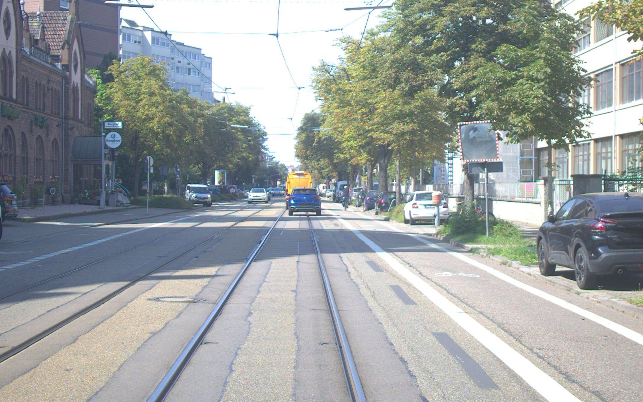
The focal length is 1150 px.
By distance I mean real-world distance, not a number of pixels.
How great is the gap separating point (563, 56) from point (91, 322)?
14402mm

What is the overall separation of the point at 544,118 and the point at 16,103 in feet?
118

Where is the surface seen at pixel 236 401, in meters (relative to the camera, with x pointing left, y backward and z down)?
(0.60, -8.37, 1.48)

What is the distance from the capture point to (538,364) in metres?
10.5

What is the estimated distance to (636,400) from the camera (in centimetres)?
878

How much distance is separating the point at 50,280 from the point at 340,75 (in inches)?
2148

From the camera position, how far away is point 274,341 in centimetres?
1162

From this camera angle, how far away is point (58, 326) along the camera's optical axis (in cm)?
1273

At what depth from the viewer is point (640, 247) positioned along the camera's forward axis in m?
17.9

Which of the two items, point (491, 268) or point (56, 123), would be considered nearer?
point (491, 268)

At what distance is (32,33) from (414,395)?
52.9m

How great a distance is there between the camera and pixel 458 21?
114ft

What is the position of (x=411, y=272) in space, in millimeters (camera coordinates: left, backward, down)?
(-1715, -21481, 1411)

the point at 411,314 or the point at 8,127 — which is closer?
the point at 411,314

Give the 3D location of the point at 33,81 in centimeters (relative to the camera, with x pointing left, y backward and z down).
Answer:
(1519, -6092, -606)

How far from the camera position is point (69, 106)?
69.7 metres

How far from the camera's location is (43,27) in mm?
68288

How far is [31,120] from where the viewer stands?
58.2 metres

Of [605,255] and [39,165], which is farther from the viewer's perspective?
[39,165]

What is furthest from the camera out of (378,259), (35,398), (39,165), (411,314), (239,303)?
(39,165)

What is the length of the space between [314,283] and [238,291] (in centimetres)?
195

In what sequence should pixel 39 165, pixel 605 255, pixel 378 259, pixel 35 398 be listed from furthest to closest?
pixel 39 165 → pixel 378 259 → pixel 605 255 → pixel 35 398

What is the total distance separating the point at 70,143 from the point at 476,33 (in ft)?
124
